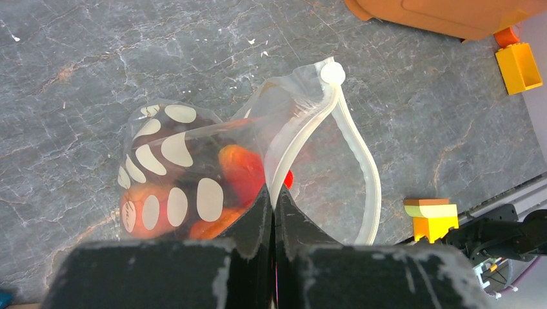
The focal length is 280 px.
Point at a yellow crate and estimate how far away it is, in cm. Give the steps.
Location: (519, 67)
Opposite edges: (511, 44), (526, 90)
Apparent size = sqrt((526 - 511)**2 + (90 - 44)**2) = 48 px
Actual size ~ 10.0 cm
Depth = focal length * actual size / apparent size = 280 * 10.0 / 48 = 58.3 cm
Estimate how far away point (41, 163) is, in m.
0.291
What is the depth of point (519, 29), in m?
0.592
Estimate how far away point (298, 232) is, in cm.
8.5
